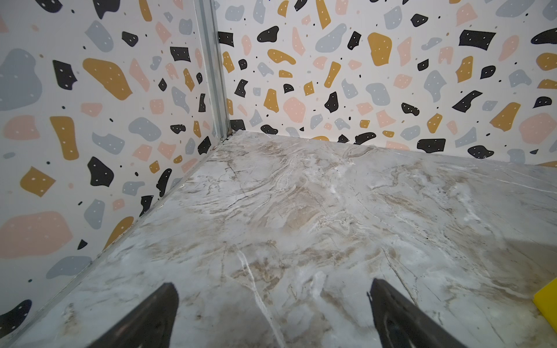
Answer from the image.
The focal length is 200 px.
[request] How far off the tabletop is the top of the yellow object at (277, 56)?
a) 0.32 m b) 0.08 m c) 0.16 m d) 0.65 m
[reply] c
